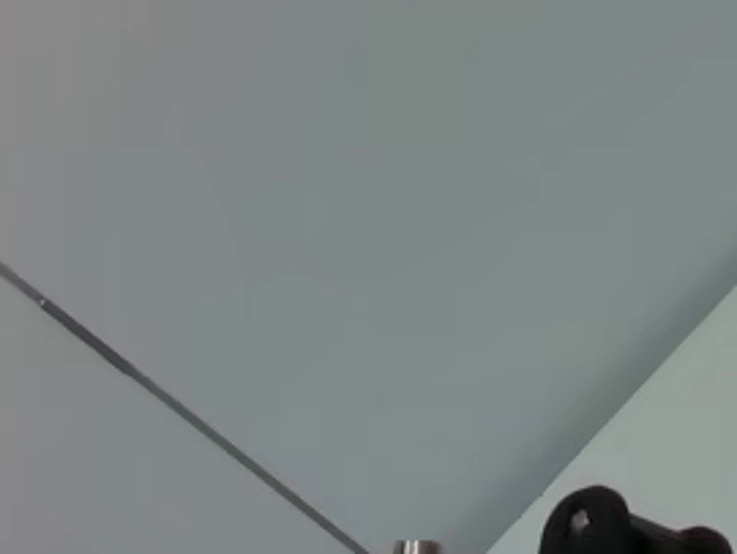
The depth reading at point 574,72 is 26.7 inches.
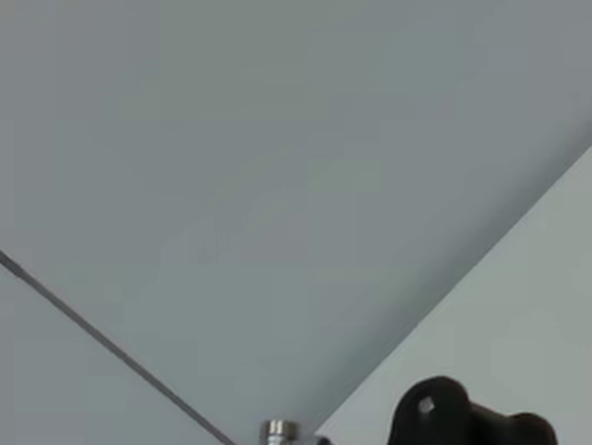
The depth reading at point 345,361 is 28.2 inches.
